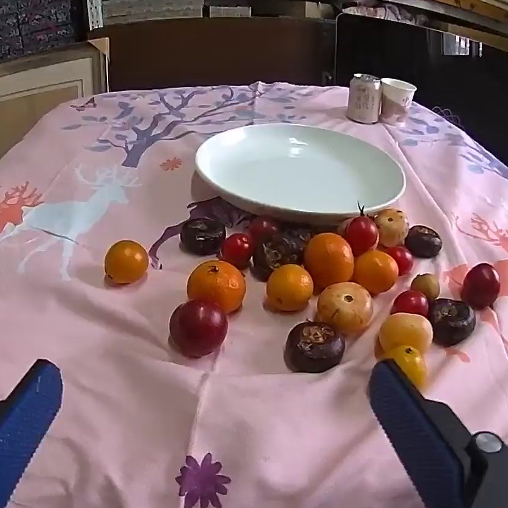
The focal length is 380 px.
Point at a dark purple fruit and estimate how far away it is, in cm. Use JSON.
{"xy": [313, 348], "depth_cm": 24.3}
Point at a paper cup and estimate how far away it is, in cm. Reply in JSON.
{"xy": [398, 95], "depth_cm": 60.2}
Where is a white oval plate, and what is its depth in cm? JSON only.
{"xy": [293, 172], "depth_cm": 46.9}
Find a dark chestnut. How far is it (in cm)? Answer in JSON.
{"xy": [452, 318], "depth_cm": 25.6}
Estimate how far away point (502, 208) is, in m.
0.414
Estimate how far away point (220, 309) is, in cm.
26.1
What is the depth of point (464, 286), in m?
0.292
